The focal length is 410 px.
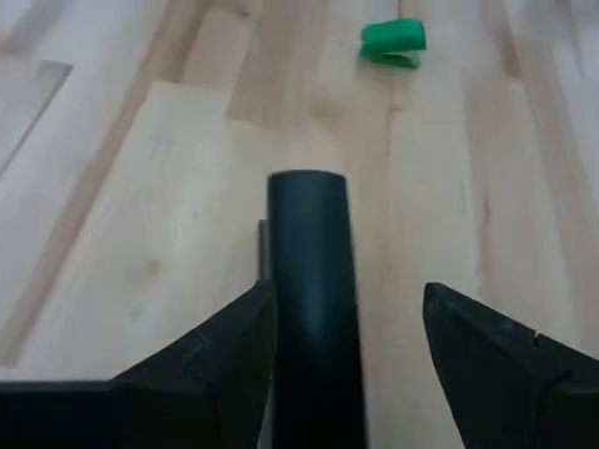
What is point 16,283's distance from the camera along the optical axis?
0.540 feet

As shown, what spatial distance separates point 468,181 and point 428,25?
0.455 feet

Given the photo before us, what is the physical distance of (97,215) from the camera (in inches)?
7.24

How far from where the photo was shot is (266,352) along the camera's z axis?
0.299 ft

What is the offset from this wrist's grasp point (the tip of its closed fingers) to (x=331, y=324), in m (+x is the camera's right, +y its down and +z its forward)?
(-0.005, 0.010, 0.012)

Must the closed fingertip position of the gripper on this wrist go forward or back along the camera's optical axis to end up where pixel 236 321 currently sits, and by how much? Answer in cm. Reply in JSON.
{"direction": "back", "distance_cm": 2.8}

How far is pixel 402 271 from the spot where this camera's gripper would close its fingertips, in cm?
8.3

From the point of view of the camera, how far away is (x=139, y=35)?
24.7 centimetres

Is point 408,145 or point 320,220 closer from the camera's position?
point 320,220

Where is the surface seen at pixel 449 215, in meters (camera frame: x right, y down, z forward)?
(0.077, -0.005, 0.204)

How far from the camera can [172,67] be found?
0.24m

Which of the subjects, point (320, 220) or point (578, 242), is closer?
point (320, 220)

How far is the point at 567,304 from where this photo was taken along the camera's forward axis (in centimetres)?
18.5

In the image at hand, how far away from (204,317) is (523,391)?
12.8 cm

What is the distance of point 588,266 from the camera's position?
0.20 metres

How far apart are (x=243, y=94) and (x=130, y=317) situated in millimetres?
136

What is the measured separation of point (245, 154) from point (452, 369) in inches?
6.06

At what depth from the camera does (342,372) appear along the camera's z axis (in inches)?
4.59

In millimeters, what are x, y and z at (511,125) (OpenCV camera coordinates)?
(130, -61, 243)

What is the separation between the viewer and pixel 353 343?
12.1cm

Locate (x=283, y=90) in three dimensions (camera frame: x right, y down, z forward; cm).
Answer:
(-0.9, -7.8, 23.7)

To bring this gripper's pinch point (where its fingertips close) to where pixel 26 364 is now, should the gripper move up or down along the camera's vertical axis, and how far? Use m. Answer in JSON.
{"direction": "down", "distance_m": 0.031}

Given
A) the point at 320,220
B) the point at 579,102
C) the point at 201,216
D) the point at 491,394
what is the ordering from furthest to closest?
the point at 579,102, the point at 201,216, the point at 320,220, the point at 491,394

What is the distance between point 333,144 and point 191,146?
0.245 ft

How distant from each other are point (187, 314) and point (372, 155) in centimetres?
12.5

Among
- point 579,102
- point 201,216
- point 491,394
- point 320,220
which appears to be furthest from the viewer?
point 579,102

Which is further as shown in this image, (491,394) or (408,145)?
(408,145)
